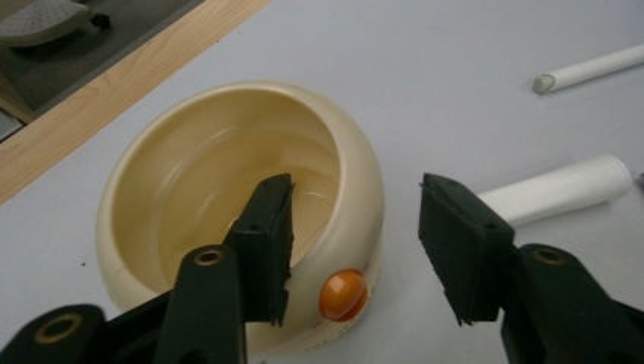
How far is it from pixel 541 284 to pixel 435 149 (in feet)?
0.538

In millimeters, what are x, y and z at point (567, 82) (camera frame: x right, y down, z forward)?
(162, -66, 217)

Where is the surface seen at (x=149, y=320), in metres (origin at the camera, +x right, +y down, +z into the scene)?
(-0.034, 0.027, 0.065)

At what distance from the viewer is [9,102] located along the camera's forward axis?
3.604ft

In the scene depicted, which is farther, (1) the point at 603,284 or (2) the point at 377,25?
(2) the point at 377,25

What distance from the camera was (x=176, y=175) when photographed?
0.147 m

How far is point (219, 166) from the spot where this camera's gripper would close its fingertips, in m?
0.079

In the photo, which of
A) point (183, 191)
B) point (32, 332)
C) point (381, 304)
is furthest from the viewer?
point (381, 304)

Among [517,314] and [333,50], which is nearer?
[517,314]

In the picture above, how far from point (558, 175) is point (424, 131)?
0.081 m

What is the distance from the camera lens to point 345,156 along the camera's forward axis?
0.326ft

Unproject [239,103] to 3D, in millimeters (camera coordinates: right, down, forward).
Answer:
(-36, -34, 143)

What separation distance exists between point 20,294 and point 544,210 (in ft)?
1.039

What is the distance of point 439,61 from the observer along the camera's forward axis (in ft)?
0.821

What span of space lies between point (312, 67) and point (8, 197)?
0.901 ft

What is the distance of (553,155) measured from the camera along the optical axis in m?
0.202

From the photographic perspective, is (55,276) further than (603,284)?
Yes

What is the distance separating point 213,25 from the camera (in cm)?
34.3

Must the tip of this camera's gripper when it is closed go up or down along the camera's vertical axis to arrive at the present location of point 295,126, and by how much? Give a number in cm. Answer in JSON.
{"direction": "up", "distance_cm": 3.2}

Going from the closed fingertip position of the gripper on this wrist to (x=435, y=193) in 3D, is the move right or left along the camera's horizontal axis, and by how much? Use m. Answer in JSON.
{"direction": "right", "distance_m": 0.022}

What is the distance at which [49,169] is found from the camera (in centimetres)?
25.5

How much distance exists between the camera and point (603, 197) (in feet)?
0.562

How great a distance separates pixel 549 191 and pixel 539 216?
1.4 cm

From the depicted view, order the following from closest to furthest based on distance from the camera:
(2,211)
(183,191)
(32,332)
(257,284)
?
(32,332) < (257,284) < (183,191) < (2,211)

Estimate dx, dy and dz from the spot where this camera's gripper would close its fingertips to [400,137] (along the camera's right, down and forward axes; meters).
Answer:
(0.043, -0.038, 0.110)

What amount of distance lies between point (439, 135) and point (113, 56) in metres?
1.526

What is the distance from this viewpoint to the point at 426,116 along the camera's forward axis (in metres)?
0.229
